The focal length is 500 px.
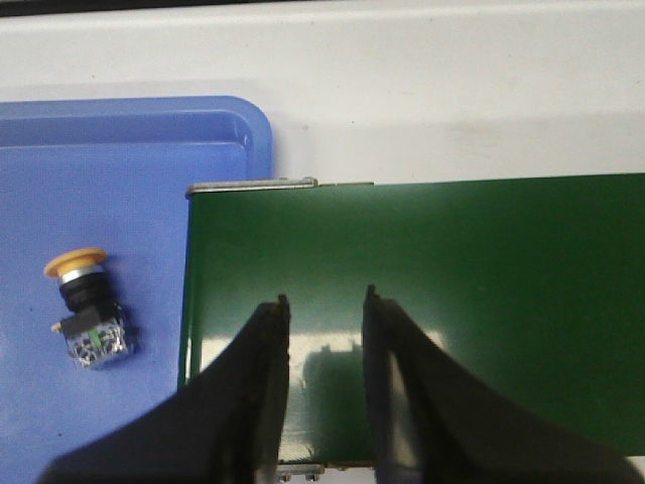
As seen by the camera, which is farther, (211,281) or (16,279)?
(16,279)

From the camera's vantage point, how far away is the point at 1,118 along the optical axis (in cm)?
33.3

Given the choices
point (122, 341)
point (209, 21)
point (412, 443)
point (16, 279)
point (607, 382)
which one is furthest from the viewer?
point (209, 21)

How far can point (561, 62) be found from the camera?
35.6 cm

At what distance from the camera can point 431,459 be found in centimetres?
8.3

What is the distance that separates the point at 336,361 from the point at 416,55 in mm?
231

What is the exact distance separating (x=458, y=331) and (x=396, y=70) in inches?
7.86

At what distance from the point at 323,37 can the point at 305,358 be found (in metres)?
0.24

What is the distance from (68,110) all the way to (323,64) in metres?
0.18

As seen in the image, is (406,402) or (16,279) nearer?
(406,402)

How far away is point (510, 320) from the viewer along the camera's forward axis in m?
0.25

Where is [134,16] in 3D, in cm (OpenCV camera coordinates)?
(-14.4, -15.7, 38.4)

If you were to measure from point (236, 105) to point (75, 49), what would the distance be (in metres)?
0.15

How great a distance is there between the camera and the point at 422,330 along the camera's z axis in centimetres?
9.6

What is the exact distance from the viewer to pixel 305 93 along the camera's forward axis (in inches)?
14.16

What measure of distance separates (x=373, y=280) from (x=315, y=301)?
32 mm

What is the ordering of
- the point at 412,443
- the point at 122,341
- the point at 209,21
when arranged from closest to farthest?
the point at 412,443 → the point at 122,341 → the point at 209,21

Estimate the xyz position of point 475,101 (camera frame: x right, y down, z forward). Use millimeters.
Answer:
(107, -85, 352)

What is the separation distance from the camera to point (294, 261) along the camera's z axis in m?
0.27

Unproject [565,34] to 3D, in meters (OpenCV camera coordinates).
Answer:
(0.175, -0.135, 0.363)

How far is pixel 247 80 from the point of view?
0.36 meters

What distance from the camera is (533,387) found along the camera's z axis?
24.2 centimetres
